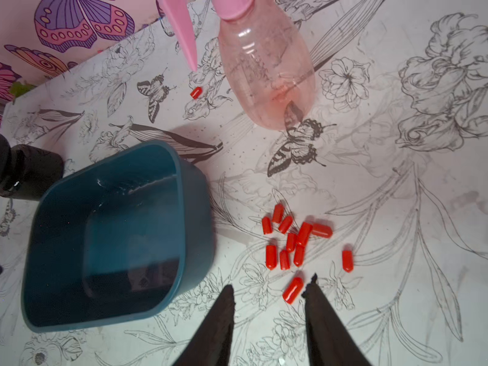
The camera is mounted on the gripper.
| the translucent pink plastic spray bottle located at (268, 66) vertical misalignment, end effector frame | 9.0 cm up. |
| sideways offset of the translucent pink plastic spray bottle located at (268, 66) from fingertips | 0.3 cm to the left. |
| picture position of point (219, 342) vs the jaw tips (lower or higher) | Lower. |
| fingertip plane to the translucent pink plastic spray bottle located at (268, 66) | 12.8 cm. |
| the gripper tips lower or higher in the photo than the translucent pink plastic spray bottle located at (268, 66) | Lower. |
